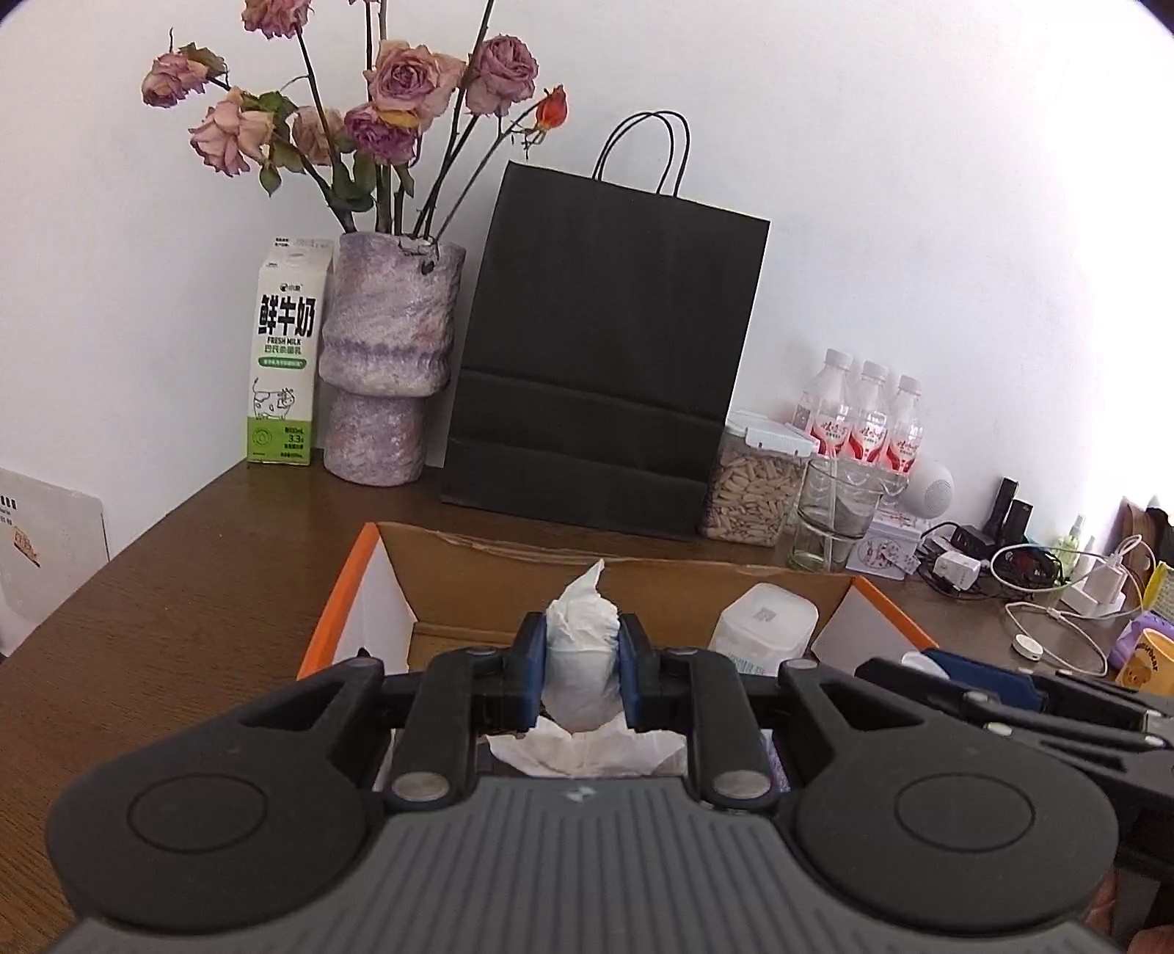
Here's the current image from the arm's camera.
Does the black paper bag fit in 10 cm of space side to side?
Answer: no
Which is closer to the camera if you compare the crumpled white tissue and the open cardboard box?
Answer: the crumpled white tissue
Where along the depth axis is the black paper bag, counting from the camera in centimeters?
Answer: about 48.7 cm
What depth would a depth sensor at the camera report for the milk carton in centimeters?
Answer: about 46.8 cm
